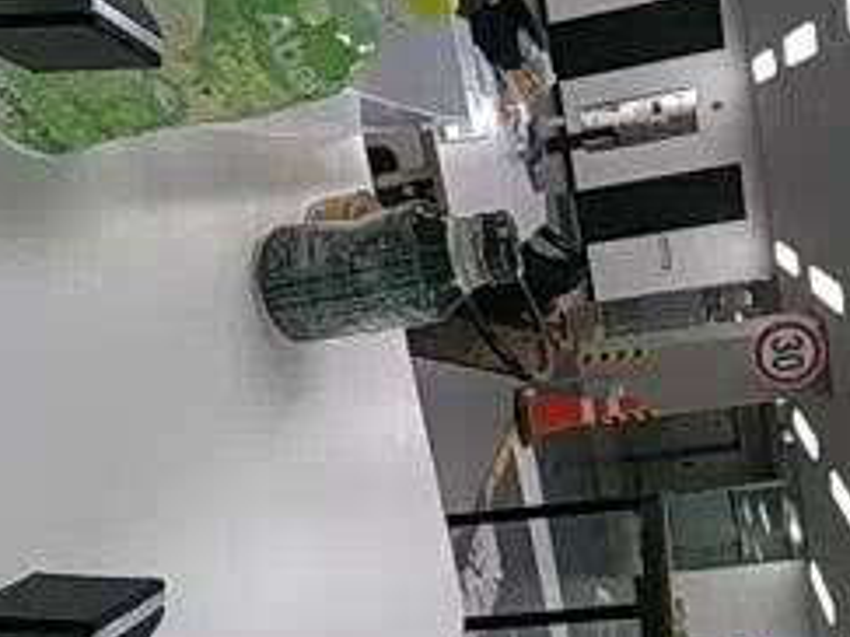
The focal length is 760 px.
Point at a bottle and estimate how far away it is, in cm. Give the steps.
Position in the image: (379, 274)
Edges: (257, 289), (516, 249)
Apparent span = sqrt((516 - 257)^2 + (289 - 249)^2) = 262 px
Physical span: about 13.8 cm
Depth = focal length * physical span / apparent span = 760 * 13.8 / 262 = 40.0 cm
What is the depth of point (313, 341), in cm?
41.7
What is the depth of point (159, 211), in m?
0.327
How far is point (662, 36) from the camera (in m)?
9.869
